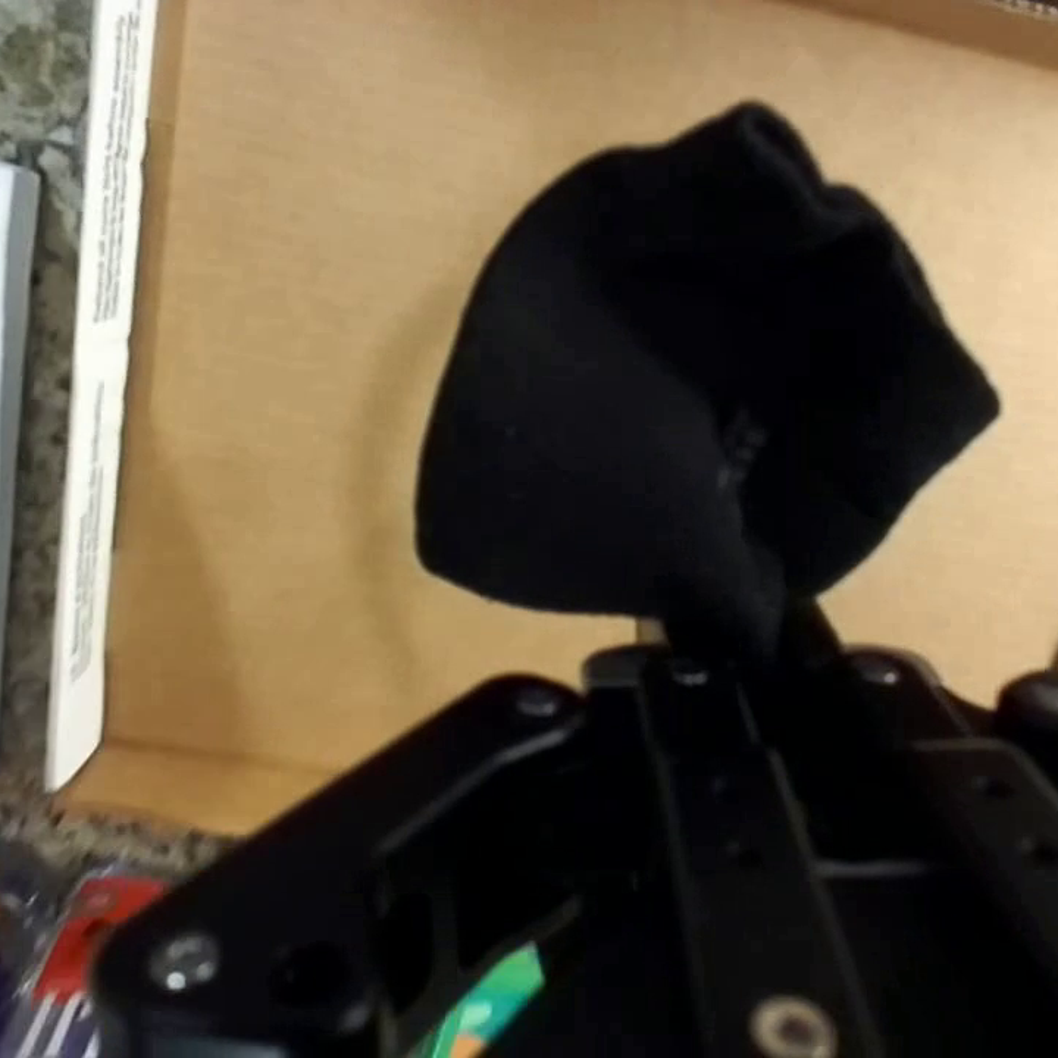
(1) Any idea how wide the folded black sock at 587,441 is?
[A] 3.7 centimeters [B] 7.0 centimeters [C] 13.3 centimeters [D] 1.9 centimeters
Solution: [B] 7.0 centimeters
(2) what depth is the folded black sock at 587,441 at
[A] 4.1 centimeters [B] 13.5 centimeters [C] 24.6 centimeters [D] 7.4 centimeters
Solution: [B] 13.5 centimeters
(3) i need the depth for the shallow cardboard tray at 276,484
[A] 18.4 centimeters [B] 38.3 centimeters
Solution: [B] 38.3 centimeters
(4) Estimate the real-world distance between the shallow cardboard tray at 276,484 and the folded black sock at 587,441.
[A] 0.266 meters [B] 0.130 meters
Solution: [A] 0.266 meters
